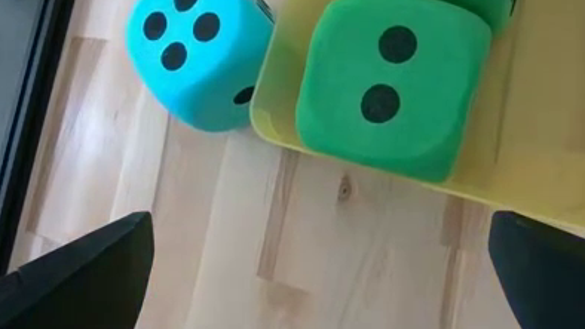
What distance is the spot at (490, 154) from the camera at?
Depth: 276 mm.

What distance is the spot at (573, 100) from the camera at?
Depth: 263 mm.

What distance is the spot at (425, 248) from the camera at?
Depth: 283 mm.

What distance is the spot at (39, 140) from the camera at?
Depth: 411 mm.

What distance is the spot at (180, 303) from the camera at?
Depth: 340 mm.

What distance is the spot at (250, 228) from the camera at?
Depth: 327 mm.

